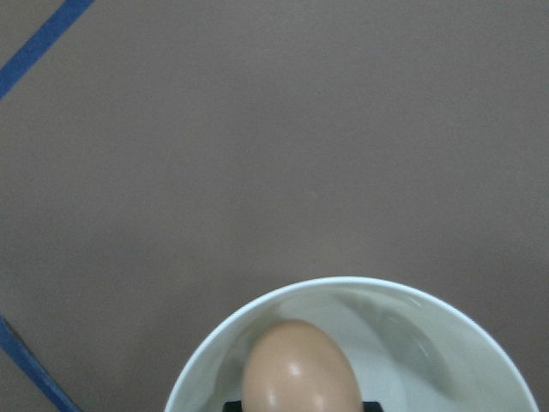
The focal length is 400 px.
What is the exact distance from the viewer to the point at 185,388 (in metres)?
0.130

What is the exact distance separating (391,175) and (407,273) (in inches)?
1.66

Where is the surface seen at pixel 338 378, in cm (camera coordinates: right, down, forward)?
(2.2, 6.0, 14.0)

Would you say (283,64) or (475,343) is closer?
(475,343)

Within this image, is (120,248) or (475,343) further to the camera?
(120,248)

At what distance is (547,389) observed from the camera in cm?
16.5

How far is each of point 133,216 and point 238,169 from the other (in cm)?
5.1

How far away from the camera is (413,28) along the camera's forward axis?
172 millimetres

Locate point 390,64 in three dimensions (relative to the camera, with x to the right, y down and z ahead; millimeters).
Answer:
(50, -62, 172)

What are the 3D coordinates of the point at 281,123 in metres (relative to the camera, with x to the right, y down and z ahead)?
(0.003, -0.037, 0.174)

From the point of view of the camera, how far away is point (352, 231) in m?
0.171

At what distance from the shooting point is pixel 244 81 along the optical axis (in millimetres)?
175

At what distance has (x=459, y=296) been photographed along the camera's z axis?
6.61 inches

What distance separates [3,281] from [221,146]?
0.116m

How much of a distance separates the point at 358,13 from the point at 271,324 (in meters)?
0.137

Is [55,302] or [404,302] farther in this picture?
[55,302]

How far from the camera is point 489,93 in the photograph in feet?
0.556

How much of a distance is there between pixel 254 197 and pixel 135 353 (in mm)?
86

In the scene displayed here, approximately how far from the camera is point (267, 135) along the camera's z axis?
174 mm

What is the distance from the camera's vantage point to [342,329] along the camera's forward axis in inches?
6.56

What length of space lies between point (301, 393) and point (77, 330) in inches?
4.17
